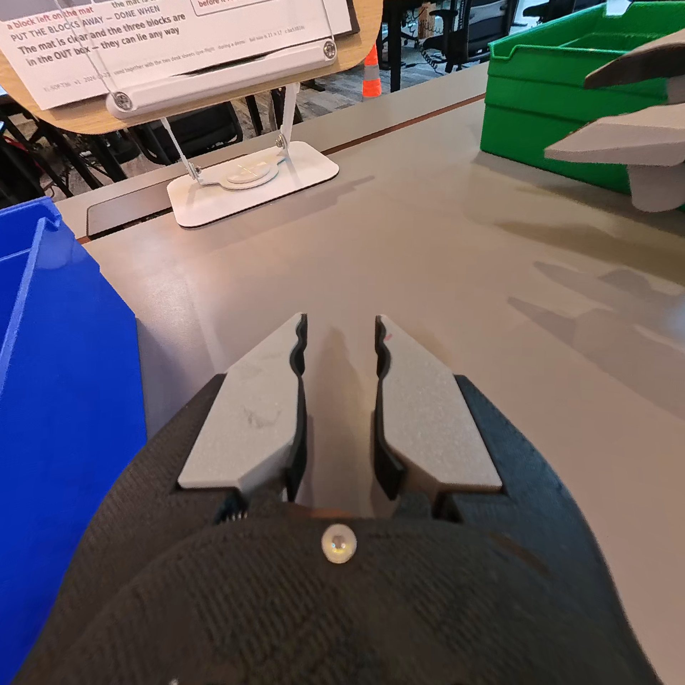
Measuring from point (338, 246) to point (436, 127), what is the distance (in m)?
0.326

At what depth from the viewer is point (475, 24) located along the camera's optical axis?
2.120 m

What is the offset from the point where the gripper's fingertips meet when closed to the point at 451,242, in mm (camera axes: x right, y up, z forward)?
(105, 82, 123)

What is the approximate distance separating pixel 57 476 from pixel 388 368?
128 mm

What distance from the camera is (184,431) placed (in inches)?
2.92

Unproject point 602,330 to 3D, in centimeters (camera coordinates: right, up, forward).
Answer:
(17.9, 0.8, 19.8)

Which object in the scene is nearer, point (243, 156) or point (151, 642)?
point (151, 642)

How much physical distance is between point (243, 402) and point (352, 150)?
0.473m

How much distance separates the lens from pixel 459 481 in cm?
6.4

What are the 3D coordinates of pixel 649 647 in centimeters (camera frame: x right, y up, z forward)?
(11.9, -11.8, 11.2)

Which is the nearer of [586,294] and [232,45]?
[586,294]

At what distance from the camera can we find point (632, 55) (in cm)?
16.4

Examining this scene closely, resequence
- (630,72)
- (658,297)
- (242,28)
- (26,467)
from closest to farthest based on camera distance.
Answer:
(26,467) → (630,72) → (658,297) → (242,28)

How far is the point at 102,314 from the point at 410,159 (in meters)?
0.398

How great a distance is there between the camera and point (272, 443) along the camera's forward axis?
0.071m

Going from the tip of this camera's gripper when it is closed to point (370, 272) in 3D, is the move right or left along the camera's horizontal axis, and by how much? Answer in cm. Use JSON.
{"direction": "right", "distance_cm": 2.6}

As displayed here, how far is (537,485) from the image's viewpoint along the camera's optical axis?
0.063m

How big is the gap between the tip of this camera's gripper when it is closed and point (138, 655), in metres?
0.130

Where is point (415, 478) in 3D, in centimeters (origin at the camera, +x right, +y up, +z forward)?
(1.7, -3.1, 6.7)

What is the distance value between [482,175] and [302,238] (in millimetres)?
231

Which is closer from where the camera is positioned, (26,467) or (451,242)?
(26,467)

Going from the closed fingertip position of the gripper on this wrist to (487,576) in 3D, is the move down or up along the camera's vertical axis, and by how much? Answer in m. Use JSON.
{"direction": "down", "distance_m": 0.052}

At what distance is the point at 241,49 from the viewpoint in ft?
0.842

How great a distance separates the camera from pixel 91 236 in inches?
14.75

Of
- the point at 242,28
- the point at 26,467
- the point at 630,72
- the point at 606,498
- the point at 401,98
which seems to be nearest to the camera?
the point at 26,467

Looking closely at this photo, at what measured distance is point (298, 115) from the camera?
1.930 meters

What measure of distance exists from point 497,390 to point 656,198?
14.0 cm
